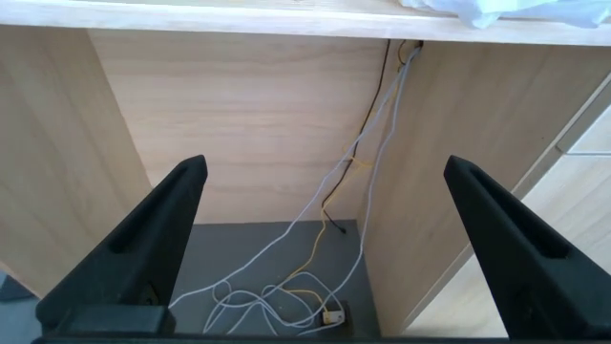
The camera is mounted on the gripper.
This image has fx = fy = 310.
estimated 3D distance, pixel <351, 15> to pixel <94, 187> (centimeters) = 73.0
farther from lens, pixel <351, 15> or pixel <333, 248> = pixel <333, 248>
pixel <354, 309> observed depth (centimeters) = 107.5
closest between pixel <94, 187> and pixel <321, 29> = pixel <321, 29>
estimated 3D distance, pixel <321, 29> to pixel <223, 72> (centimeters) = 59.4
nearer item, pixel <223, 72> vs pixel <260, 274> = pixel <223, 72>
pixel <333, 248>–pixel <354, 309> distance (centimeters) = 22.0
